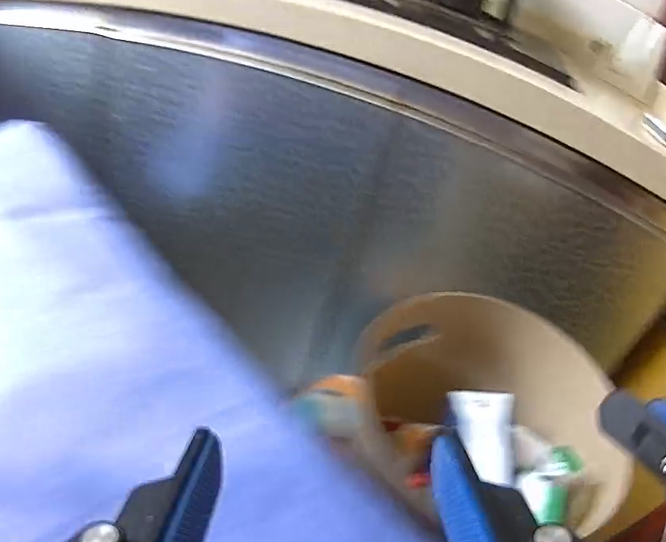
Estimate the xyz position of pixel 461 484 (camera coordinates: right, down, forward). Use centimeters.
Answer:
(2.7, 4.3, 9.2)

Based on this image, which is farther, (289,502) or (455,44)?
(455,44)

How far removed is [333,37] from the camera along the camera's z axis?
44.1 centimetres

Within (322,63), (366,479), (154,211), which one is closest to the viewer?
(366,479)

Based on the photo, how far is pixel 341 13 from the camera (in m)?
0.426

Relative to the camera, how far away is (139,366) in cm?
21.0

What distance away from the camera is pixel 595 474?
1.026 ft

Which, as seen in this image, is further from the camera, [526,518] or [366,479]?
[366,479]

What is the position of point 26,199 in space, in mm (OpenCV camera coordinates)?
(-196, -51, 272)

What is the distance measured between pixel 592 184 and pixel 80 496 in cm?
49.6

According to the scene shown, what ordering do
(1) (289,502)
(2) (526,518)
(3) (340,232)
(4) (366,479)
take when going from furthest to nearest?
1. (3) (340,232)
2. (4) (366,479)
3. (1) (289,502)
4. (2) (526,518)

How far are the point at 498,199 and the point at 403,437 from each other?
0.871 feet

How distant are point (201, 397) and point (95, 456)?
5.5 centimetres

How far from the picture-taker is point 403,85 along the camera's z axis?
1.518 ft

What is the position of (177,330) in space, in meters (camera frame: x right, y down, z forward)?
(-0.076, 0.028, 0.233)

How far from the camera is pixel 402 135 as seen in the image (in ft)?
1.609

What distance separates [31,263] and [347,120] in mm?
353

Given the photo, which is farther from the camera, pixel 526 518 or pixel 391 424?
pixel 391 424

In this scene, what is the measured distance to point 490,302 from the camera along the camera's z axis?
389 millimetres

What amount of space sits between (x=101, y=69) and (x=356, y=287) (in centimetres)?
43.4

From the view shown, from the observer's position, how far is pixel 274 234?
0.607 m

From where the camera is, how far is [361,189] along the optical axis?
0.538 m

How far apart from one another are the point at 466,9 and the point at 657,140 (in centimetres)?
31.0
